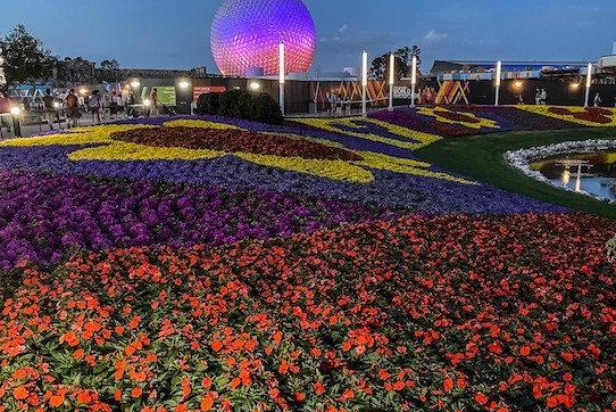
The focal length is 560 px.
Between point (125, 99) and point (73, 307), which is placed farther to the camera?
point (125, 99)

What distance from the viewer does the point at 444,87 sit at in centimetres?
5879

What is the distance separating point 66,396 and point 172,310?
67.5 inches

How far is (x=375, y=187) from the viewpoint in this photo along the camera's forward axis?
13.1 m

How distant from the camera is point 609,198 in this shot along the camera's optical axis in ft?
56.2

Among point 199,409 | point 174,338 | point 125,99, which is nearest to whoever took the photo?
point 199,409

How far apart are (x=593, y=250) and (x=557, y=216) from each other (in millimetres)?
2702

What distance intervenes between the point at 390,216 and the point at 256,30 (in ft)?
160

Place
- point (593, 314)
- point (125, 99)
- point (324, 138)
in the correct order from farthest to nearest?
1. point (125, 99)
2. point (324, 138)
3. point (593, 314)

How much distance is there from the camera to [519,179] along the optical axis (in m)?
19.7

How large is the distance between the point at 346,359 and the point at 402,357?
1.85 ft

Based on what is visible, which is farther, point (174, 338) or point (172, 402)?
point (174, 338)

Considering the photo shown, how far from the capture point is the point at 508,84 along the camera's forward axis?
6010cm

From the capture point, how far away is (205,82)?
39.0 meters

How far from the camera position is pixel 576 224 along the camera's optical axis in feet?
36.6

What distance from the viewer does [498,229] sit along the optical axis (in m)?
10.4

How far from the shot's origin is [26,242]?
764 cm

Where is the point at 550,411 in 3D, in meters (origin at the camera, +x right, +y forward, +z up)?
(2.06, 4.75, -1.74)

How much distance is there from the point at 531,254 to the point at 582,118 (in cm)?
4130

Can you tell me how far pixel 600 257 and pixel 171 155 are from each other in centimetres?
981

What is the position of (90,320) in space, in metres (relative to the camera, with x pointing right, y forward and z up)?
(-2.21, 5.64, -1.16)

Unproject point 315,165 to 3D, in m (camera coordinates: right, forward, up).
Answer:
(0.19, 14.77, 1.05)
